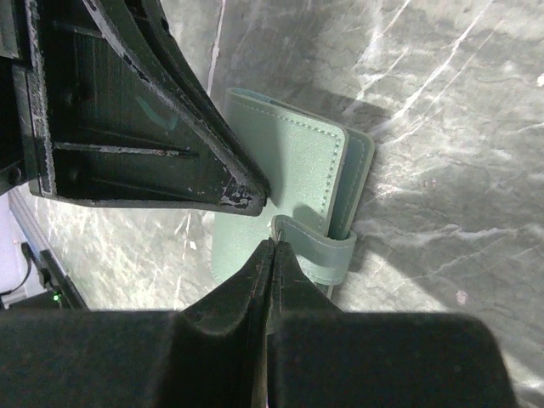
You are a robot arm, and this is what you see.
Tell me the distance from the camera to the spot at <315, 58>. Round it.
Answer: approx. 15 cm
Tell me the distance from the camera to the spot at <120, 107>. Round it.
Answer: approx. 14 cm
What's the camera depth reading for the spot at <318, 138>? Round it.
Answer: approx. 14 cm
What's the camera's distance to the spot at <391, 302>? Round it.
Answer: approx. 15 cm
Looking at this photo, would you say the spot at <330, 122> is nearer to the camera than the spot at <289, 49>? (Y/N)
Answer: Y
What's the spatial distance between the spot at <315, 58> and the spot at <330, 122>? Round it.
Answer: approx. 3 cm
